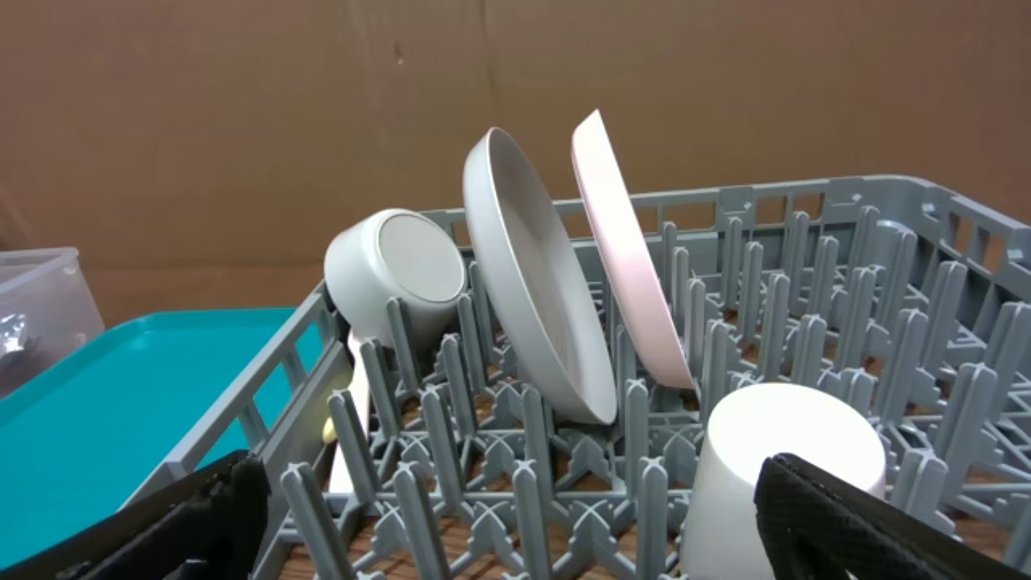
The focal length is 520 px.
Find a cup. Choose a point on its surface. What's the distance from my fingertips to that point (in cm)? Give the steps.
Where the fingertips would meet: at (509, 479), depth ≈ 9.5 cm
Cup: at (392, 256), depth ≈ 38.6 cm
Ahead = object depth − fingertip depth = 38.6 − 9.5 = 29.1 cm
Right of the fingertips ≈ -8.7 cm
Down from the fingertips ≈ -5.8 cm
Total distance = √(ahead² + right² + down²) = √(29.1² + (-8.7)² + (-5.8)²) = 30.9 cm
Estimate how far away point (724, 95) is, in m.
0.521
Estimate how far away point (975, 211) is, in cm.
37.0
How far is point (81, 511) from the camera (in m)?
0.347
